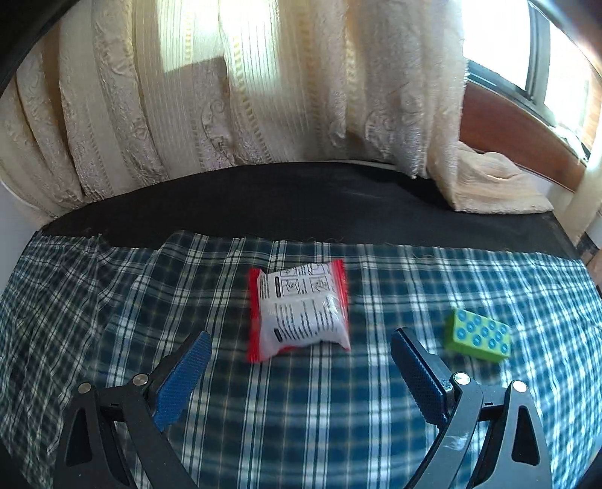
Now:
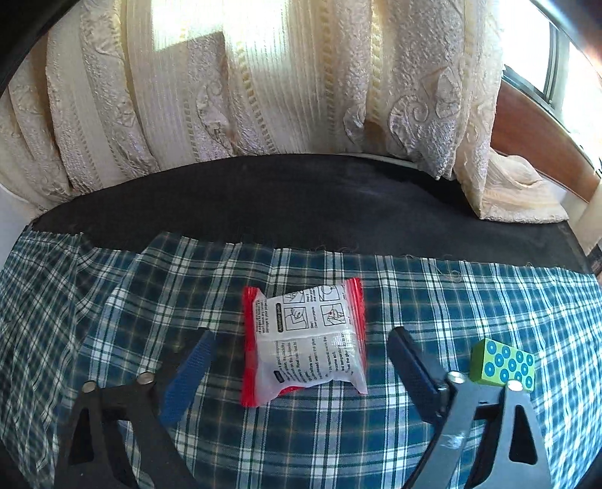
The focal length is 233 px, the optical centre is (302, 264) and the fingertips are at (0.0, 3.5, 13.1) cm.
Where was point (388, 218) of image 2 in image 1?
[369, 213]
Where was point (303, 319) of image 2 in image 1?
[296, 287]
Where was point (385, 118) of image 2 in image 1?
[361, 129]
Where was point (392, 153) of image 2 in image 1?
[374, 158]
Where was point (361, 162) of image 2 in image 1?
[347, 167]
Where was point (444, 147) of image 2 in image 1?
[413, 150]
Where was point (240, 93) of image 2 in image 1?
[241, 111]
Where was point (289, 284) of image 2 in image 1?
[286, 267]
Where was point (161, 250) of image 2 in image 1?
[178, 244]
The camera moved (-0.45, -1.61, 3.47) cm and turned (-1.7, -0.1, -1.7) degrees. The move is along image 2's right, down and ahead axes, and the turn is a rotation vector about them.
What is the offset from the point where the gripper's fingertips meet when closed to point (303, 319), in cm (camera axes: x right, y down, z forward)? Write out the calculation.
Same point in image 1: (296, 287)
Lens distortion: small
With the camera's turn undone = (296, 287) rotated by (1.7, 0.1, 1.7) degrees = (296, 280)
Disparity in y = 280 - 319 = -39 px
Pixels from centre = 280 - 264 = 16 px
Depth = (focal length * move down - pixels from centre * move ahead) / disparity = (233 * (-1.61) - 16 * 3.47) / (-39) = (-375.13 - 55.52) / (-39) = -430.65 / (-39) = 11.0 cm
Right of the camera = (x - centre x) * depth / focal length = (303 - 302) * 11.0 / 233 = 0.0 cm
Down from the camera = (y - centre y) * depth / focal length = (319 - 264) * 11.0 / 233 = 2.6 cm
Offset = (right, down, depth) - fingertips = (0.0, 2.6, 11.0) - (0.0, 3.5, 13.1) = (0.0, -0.9, -2.1) cm
Between the fingers? maybe
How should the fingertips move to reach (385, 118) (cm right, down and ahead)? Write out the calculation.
Same point in image 1: (361, 129)
Lens distortion: too large to triangulate
Depth by eye: about 14.1 cm
Right of the camera: about 6.2 cm
Down from the camera: about -11.0 cm
Offset = (right, down, depth) - fingertips = (6.2, -11.0, 14.1) - (0.0, 3.5, 13.1) = (6.2, -14.5, 1.0) cm
Between the fingers? no
